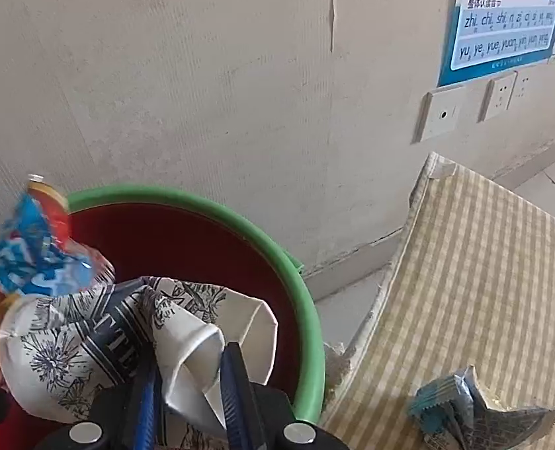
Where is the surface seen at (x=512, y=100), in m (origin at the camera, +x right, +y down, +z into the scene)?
(0.474, -0.245, 0.674)

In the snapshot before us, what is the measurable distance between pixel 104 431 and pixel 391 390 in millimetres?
190

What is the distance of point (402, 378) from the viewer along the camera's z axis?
22.4 cm

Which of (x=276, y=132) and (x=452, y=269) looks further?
(x=276, y=132)

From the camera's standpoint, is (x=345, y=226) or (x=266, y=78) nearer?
(x=266, y=78)

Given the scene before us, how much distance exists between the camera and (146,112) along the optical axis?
13.32 inches

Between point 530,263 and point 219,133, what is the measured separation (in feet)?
1.015

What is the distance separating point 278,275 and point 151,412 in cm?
16.5

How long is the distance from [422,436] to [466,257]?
0.437 feet

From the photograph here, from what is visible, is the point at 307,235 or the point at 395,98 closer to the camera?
the point at 395,98

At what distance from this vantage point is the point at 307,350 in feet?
0.660

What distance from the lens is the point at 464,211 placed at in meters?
0.304

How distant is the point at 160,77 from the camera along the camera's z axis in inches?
12.68

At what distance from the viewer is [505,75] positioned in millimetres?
602

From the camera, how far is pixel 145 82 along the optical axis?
31.8 cm

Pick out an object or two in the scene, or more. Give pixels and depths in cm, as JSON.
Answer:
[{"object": "crumpled white printed paper cup", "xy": [79, 347], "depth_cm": 10.2}, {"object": "checked mat", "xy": [515, 288], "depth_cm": 26.1}, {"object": "blue-grey wrapper", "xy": [481, 419], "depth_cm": 16.9}]

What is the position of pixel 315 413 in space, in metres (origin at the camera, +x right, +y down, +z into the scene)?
(0.022, 0.090, 0.182)

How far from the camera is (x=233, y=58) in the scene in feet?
1.140
